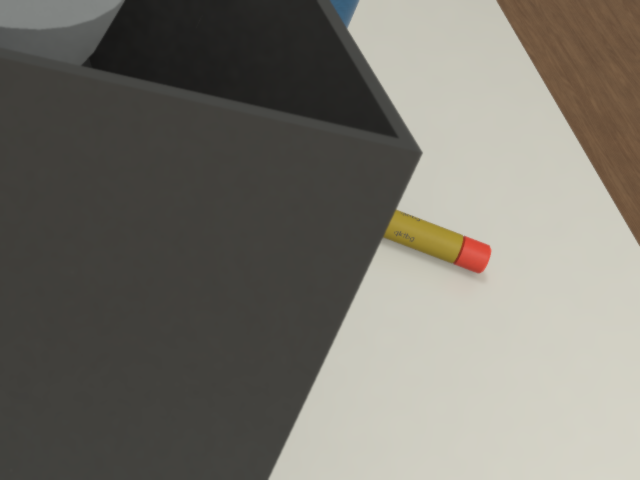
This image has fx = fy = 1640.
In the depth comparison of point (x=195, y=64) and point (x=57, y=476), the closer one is point (x=57, y=476).
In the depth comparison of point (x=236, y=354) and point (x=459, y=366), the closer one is point (x=236, y=354).
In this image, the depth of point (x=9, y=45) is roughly 42.1 centimeters.
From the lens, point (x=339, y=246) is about 40.3 centimeters away.
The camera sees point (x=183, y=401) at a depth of 41.8 centimeters.
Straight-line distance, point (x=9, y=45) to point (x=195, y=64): 12.3 centimeters.
